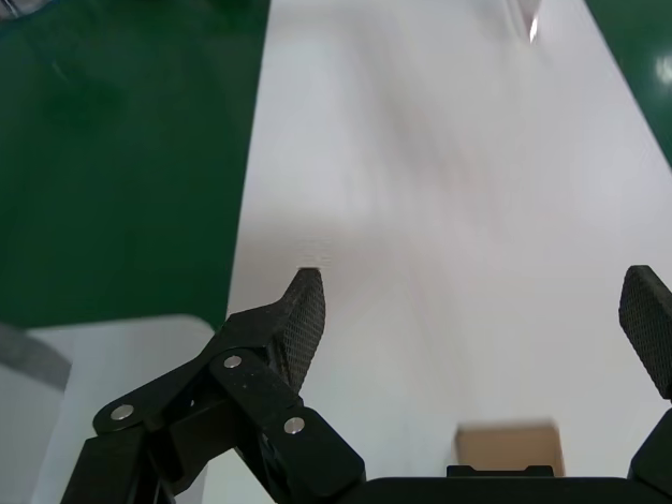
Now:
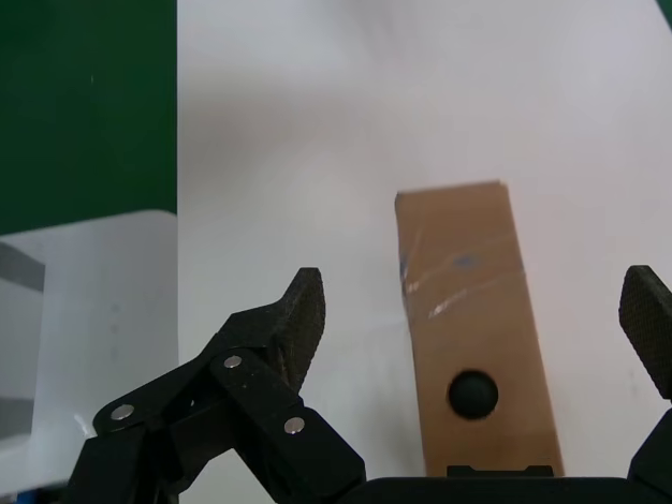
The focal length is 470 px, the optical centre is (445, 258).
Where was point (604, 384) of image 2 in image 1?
out of view
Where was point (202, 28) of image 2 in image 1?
[265, 172]
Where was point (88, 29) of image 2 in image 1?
[161, 153]
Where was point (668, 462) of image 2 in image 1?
on the gripper
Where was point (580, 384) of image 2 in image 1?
out of view
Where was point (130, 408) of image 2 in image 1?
on the gripper
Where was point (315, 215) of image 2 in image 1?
[346, 359]
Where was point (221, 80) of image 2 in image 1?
[275, 221]
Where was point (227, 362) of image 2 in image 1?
on the gripper
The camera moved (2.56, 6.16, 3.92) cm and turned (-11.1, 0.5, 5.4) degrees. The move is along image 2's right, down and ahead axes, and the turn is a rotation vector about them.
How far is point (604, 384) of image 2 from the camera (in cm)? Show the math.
Match in image 1: out of view, so can't triangulate
Estimated depth ≈ 40.2 cm
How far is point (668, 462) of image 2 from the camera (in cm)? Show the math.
Match in image 1: it moves with the camera, so can't triangulate
Estimated depth ≈ 7.4 cm
